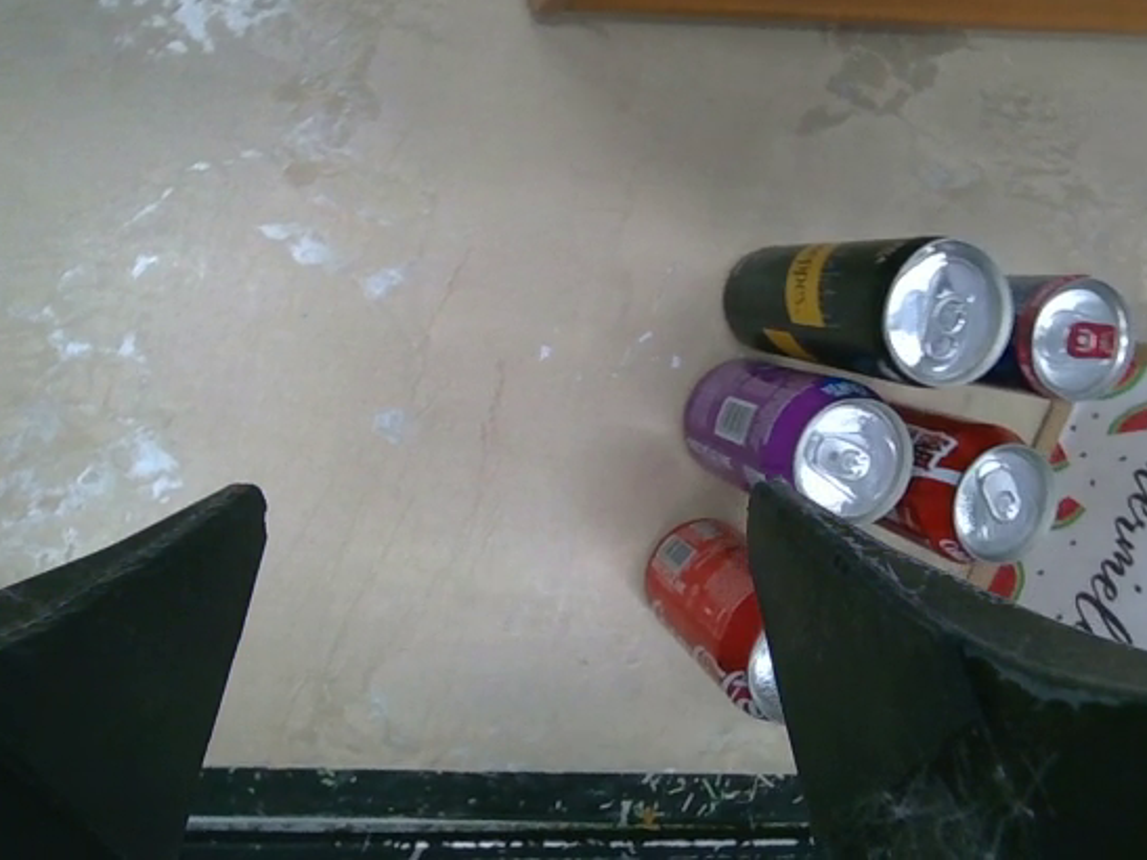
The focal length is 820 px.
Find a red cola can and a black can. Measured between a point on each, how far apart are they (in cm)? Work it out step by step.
Red cola can: pixel (980, 502), depth ≈ 34.9 cm
Black can: pixel (904, 309), depth ≈ 29.7 cm
Difference across the image ≈ 9.7 cm
Depth difference = 34.9 - 29.7 = 5.2 cm
Distance = √(difference across the image² + depth difference²) = √(9.7² + 5.2²) = 11.0 cm
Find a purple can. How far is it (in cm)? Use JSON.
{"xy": [760, 420], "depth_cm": 35.1}
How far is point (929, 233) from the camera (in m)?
0.46
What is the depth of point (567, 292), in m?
0.41
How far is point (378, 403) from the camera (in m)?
0.40
